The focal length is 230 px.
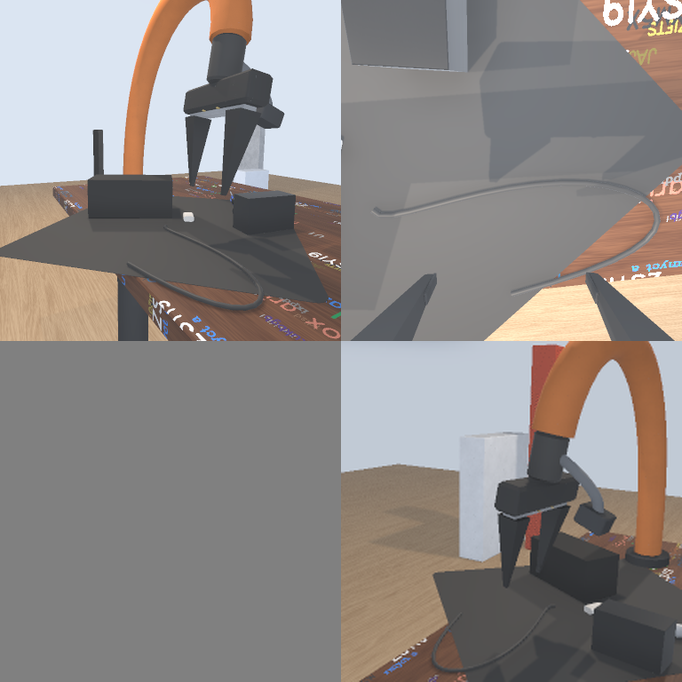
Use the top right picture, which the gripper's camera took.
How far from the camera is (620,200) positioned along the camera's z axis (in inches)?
7.90

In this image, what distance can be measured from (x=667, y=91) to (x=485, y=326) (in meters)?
0.280

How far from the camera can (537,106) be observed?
0.169 m

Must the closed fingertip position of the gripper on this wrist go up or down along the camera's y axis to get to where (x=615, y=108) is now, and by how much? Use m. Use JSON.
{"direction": "up", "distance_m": 0.099}

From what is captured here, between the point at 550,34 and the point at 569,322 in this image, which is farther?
the point at 569,322

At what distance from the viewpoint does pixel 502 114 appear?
170 mm

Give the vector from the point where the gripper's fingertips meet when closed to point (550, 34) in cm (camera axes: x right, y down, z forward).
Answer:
(2.6, -14.2, 3.5)

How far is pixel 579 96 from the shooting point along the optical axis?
168 millimetres

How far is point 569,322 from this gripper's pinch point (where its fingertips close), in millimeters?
1324

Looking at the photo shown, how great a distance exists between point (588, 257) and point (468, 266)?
0.115 meters

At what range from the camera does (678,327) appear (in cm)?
123.2

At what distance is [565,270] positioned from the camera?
9.01 inches

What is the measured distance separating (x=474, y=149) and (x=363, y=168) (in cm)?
8.8

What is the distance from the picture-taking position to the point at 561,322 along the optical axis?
1.191 metres

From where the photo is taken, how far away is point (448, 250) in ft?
0.705

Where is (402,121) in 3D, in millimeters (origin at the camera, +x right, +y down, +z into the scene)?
(-79, -36, 170)

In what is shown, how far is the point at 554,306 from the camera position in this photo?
3.753 feet

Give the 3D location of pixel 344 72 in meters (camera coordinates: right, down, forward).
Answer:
(-0.112, -0.066, 0.157)

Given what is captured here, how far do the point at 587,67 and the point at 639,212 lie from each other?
132mm

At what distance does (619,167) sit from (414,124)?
0.533 ft

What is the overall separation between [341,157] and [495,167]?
0.385ft

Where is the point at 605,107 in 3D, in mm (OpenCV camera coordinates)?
(68, -46, 171)
